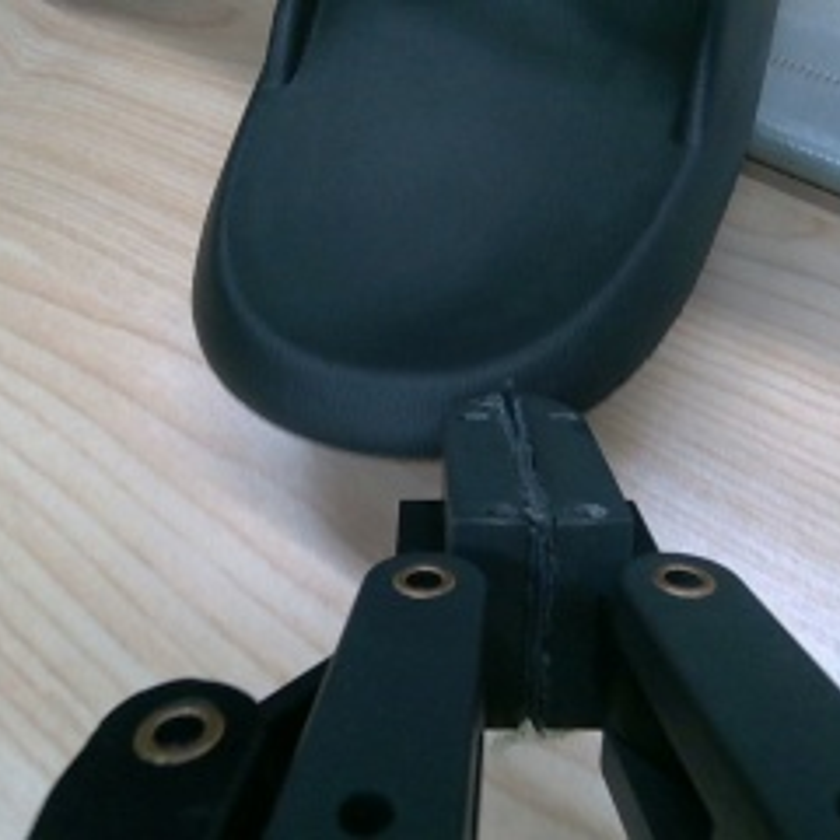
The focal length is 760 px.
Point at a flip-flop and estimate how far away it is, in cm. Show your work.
Pixel: (470, 197)
Edge pixels: (208, 227), (715, 227)
Size in the image = 715 - 208 = 507 px
Actual size ≈ 8.1 cm
Distance = focal length × actual size / size in the image = 760 × 8.1 / 507 = 12.1 cm
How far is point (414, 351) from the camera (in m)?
0.110
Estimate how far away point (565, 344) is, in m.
0.106
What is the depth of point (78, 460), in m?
0.168
